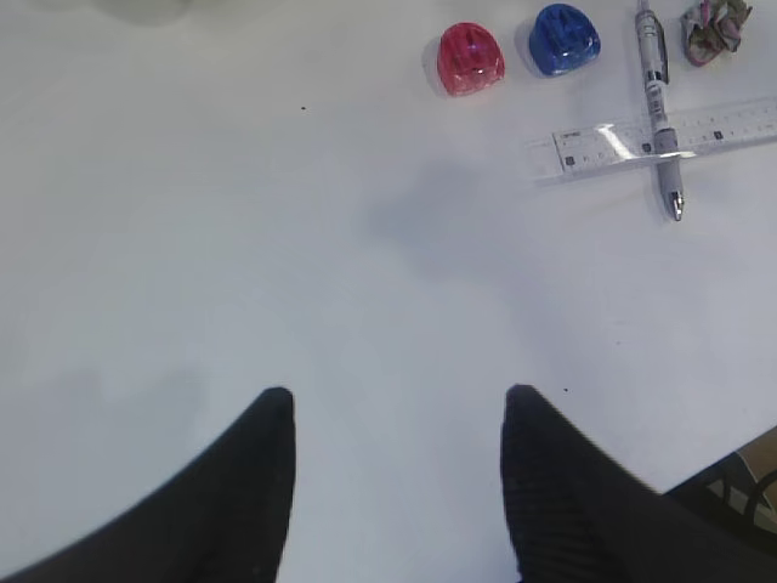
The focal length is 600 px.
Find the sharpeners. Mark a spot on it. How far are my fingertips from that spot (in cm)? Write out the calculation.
Where the fingertips would meet: pixel (400, 428), depth ≈ 12.0 cm
Sharpeners: pixel (470, 58), depth ≈ 36.0 cm
Ahead = object depth − fingertip depth = 36.0 − 12.0 = 24.0 cm
Right of the fingertips ≈ 4.7 cm
Down from the fingertips ≈ -15.9 cm
Distance = √(ahead² + right² + down²) = √(24.0² + 4.7² + (-15.9)²) = 29.2 cm
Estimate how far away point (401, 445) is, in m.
0.319
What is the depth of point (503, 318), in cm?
33.7
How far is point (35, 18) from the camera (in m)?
0.378
